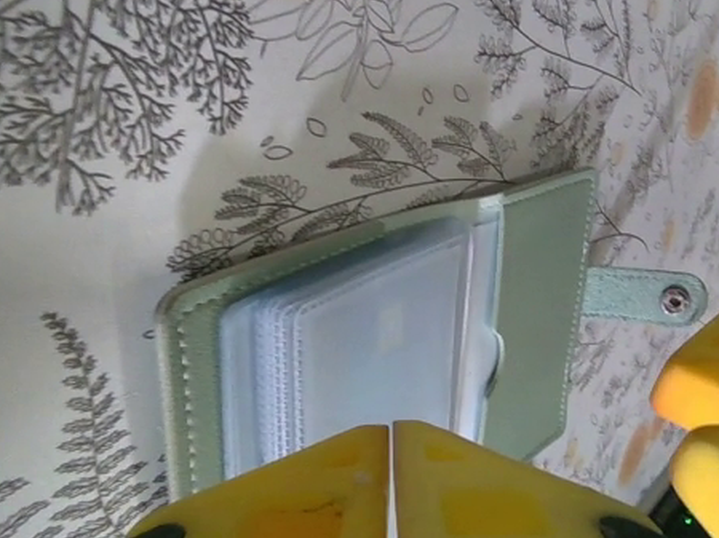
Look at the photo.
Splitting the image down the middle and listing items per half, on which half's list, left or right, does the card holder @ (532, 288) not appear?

left

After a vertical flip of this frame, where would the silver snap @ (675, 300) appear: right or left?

right

